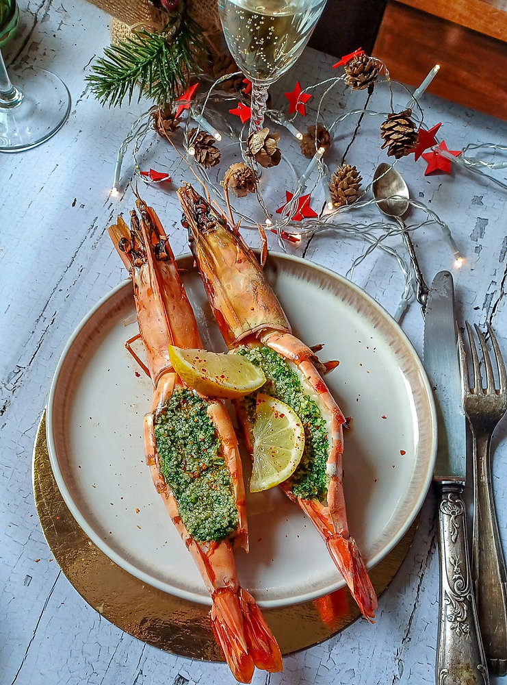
Please determine how far apart the silver spoon at x=398, y=209 and the gold charger plate at x=166, y=608 are. Give it in meters. Answer in JSON. -> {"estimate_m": 0.291}
Please identify which of the green herb butter stuffing at x=307, y=414 and the silver spoon is nearest the camera. Answer in JSON. -> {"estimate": "green herb butter stuffing"}
In this picture, how far from the camera is the gold charger plate at x=166, y=608? Give it in meters. Answer in JSON. -> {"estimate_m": 0.510}
The grilled giant prawn at x=194, y=467 — depth? Give it in meters. Answer in JSON. -> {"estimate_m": 0.508}
What distance separates the surface at x=322, y=325 from the camera? Give it in meters. Answer in JSON. -> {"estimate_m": 0.575}
